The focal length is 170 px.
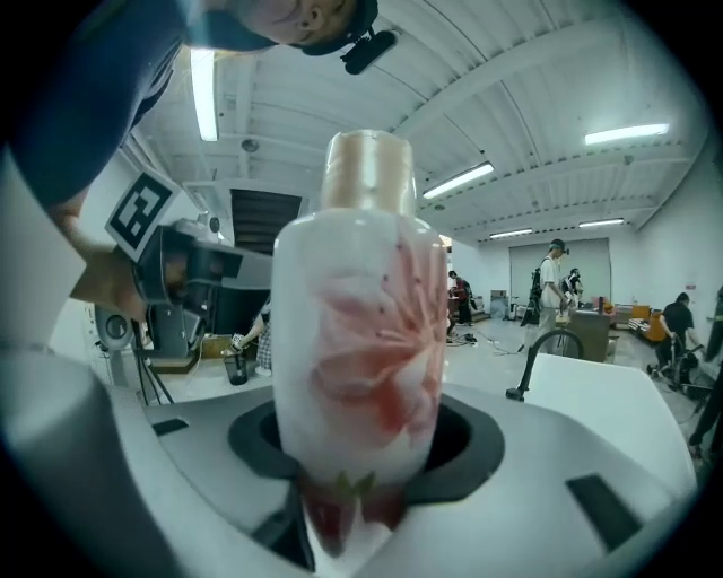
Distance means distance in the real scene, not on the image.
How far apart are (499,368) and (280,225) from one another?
4580 mm

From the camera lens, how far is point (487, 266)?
5.40 m

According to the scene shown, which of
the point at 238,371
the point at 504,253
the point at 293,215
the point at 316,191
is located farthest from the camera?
the point at 504,253

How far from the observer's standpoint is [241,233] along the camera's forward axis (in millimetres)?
3076

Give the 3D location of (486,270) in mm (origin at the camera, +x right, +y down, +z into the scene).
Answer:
(4514, -836, 5442)

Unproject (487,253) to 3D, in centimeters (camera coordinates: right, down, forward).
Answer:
(455.9, -145.8, 537.4)

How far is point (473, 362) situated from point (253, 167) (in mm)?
4363

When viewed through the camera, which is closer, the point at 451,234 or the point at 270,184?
the point at 270,184

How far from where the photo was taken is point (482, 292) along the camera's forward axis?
18.347ft

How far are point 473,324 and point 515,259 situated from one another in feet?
9.91

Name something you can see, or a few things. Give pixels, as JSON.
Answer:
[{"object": "peach cap", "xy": [368, 164]}, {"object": "bottle", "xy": [358, 349]}]

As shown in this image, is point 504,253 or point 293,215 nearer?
point 293,215

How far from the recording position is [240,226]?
2.96m

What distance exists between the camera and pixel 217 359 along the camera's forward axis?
184.4 centimetres

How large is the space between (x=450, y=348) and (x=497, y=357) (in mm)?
790

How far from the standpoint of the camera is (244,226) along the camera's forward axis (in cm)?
299.5

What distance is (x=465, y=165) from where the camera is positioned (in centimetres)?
207.9

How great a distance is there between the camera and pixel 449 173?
2356 mm
